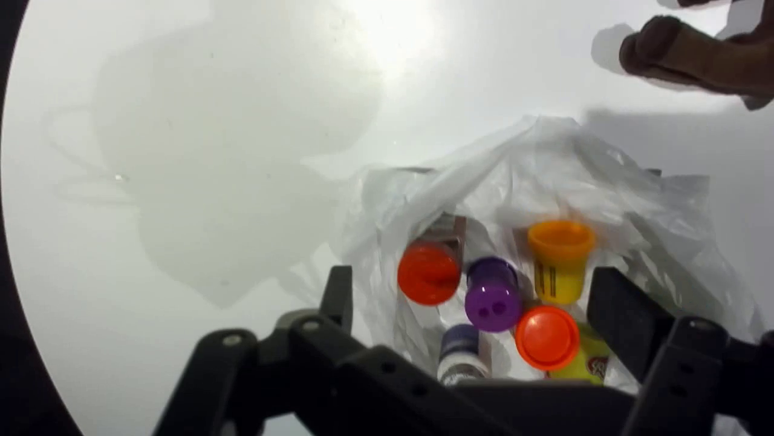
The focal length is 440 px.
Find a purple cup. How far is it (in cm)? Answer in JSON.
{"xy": [493, 300], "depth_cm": 35.5}
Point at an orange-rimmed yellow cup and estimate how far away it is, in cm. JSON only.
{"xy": [563, 240], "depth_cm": 35.7}
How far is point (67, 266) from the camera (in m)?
0.519
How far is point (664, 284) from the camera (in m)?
0.354
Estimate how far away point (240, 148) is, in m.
0.426
